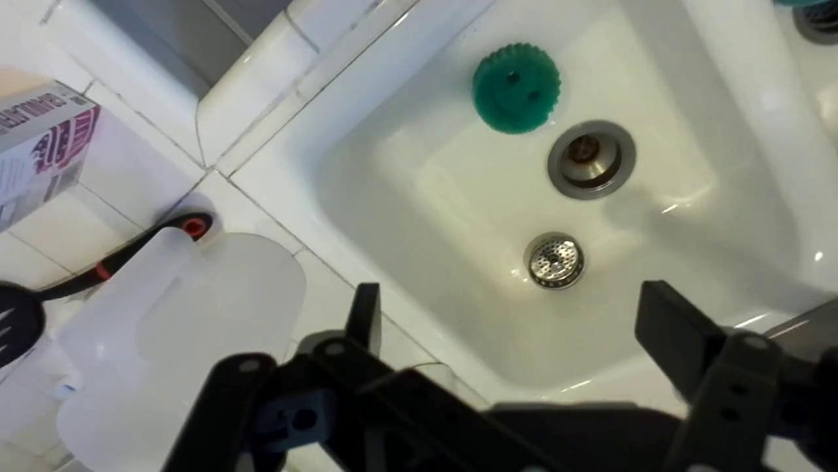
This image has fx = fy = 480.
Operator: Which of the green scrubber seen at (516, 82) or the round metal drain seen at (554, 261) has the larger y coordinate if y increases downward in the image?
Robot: The round metal drain.
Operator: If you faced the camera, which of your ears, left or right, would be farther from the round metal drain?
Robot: Right.
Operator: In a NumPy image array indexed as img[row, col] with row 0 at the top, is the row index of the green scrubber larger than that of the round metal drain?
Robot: No.
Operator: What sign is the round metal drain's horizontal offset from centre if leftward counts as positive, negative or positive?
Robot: Negative.
